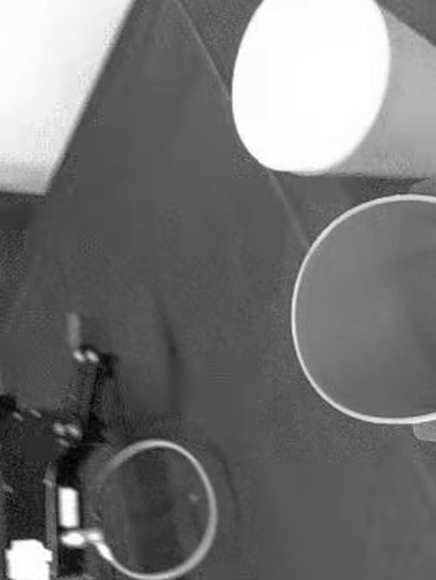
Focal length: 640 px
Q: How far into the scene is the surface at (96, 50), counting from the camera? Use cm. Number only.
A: 86.8
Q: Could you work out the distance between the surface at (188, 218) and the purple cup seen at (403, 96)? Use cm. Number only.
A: 24.5
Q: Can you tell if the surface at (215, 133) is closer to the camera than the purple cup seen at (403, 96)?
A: No.
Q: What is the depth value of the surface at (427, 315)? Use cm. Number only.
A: 20.0
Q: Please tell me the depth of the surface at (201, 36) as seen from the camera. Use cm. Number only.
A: 44.2
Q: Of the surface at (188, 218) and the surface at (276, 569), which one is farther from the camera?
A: surface at (188, 218)
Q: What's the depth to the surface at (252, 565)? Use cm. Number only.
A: 37.1
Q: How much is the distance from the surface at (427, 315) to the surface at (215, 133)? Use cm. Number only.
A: 25.6
